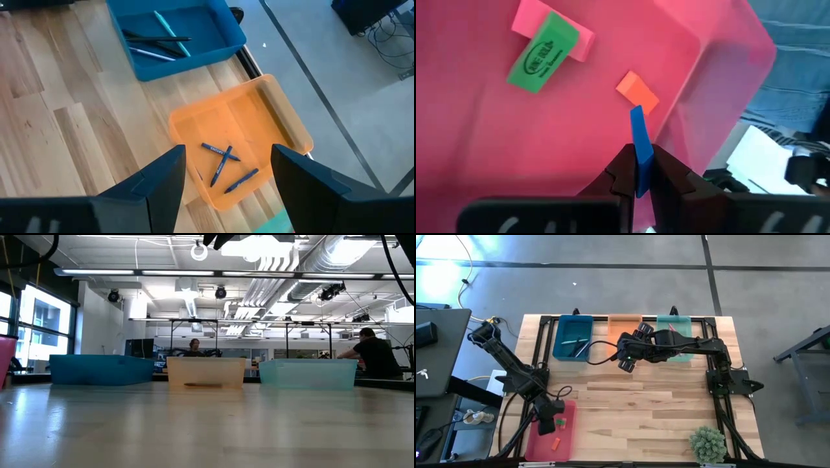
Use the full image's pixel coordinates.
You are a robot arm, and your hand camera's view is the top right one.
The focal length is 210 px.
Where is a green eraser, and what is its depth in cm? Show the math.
Location: (543, 54)
Edge pixels: (522, 88), (567, 22)
Apparent size = √((567 − 522)² + (88 − 22)²) = 80 px
True size ≈ 5.0 cm
Depth = focal length × true size ÷ apparent size = 210 × 5.0 ÷ 80 = 13.1 cm
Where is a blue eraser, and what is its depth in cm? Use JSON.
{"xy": [640, 145], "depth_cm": 9.3}
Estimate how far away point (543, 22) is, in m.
0.117
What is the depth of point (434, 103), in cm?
11.7
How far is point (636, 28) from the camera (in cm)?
16.5
